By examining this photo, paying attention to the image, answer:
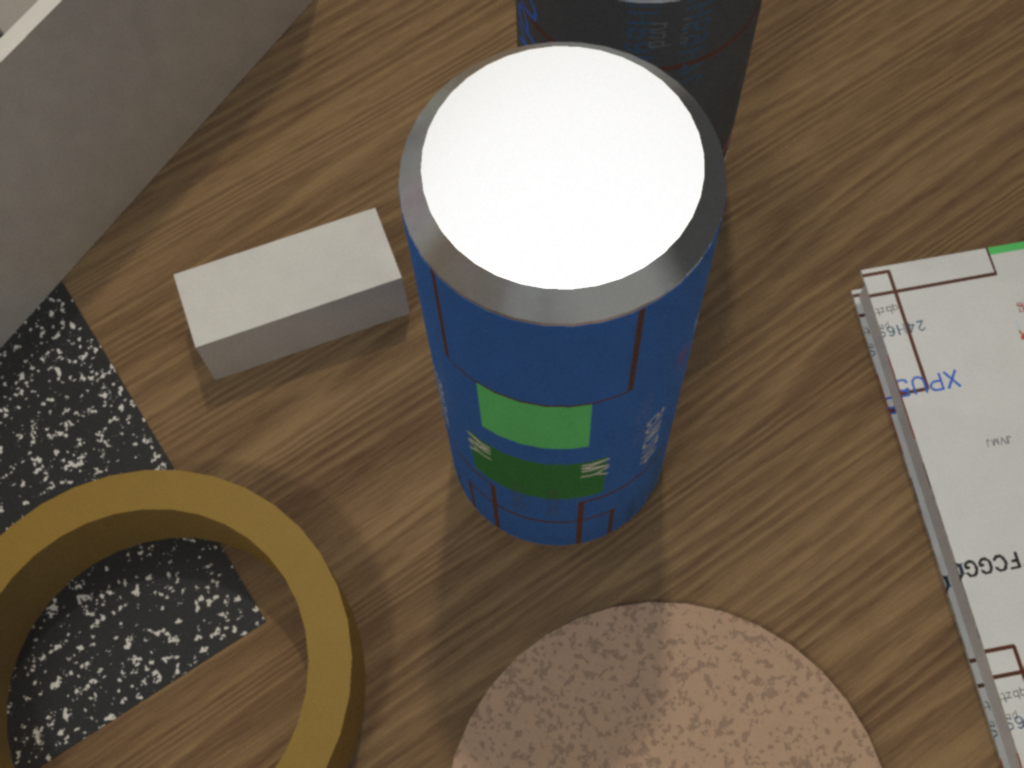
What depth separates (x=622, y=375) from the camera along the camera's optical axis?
22.3 cm

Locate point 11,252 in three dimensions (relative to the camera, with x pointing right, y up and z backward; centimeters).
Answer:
(-12.6, 3.3, -32.7)

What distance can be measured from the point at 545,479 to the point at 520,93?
0.09 metres

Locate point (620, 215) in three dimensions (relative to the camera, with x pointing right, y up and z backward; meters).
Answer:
(0.017, 0.026, -0.202)

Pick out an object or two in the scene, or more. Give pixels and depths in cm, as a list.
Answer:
- can (561, 276): 19.8 cm

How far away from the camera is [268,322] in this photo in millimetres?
323

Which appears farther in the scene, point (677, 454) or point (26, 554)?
point (677, 454)

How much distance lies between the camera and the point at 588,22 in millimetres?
271

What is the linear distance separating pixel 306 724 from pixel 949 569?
0.16m

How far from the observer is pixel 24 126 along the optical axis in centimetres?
30.6

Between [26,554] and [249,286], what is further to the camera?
[249,286]

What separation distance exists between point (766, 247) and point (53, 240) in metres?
0.19

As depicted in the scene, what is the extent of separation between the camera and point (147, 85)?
13.34 inches

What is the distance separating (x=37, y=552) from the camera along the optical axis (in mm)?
297

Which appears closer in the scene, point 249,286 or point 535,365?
point 535,365

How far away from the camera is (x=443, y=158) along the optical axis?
0.21 m

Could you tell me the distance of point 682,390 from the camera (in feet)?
1.10

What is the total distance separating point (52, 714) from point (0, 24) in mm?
204
